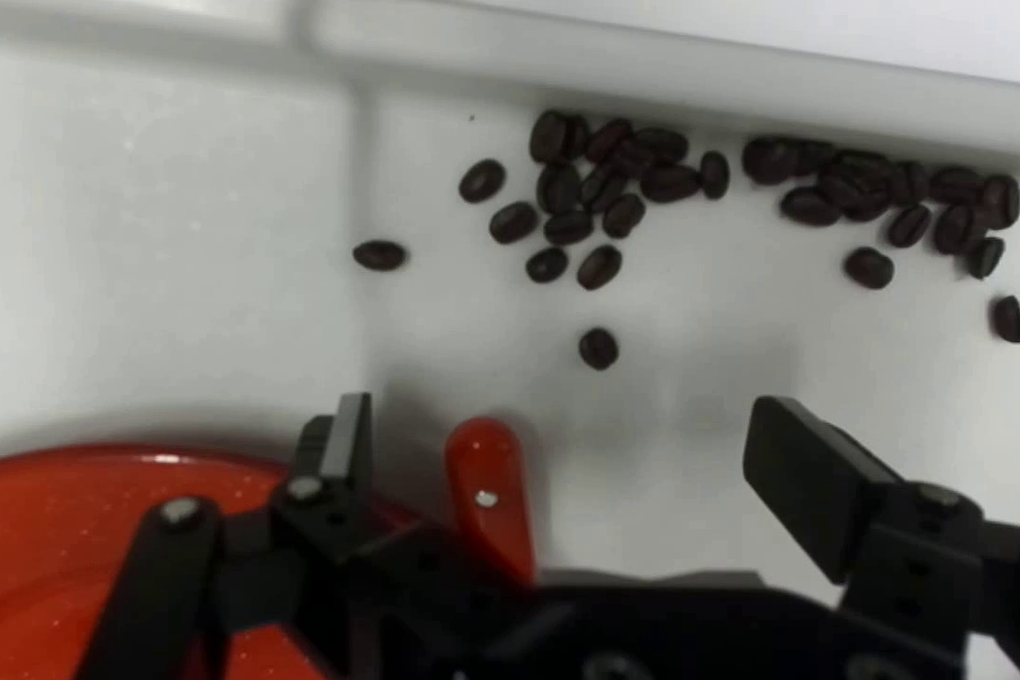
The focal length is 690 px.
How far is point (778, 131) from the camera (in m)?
0.143
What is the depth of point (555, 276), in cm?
15.8
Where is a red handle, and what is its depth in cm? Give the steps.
Position in the image: (487, 478)
Endpoints: (451, 506), (527, 497)
Apparent span = √((527 − 451)² + (506 − 497)²) = 77 px
Actual span ≈ 1.8 cm
Distance from the camera = focal length × actual span / apparent span = 690 × 1.8 / 77 = 16.1 cm
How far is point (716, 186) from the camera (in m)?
0.151
